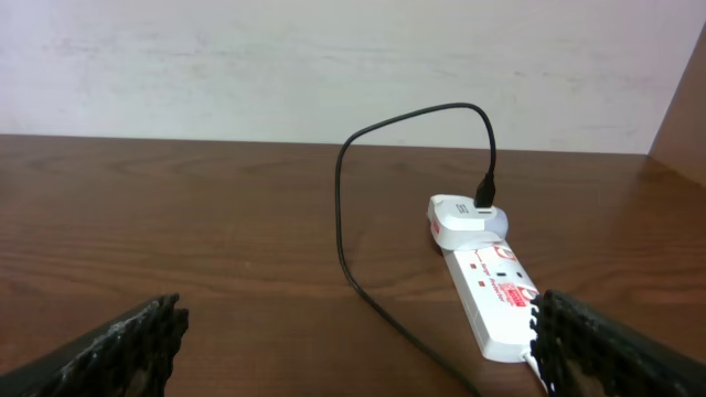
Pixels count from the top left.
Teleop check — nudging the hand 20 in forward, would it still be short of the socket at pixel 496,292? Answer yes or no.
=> no
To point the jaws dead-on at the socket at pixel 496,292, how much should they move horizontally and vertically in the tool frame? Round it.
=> 5 in to the right and 5 in down
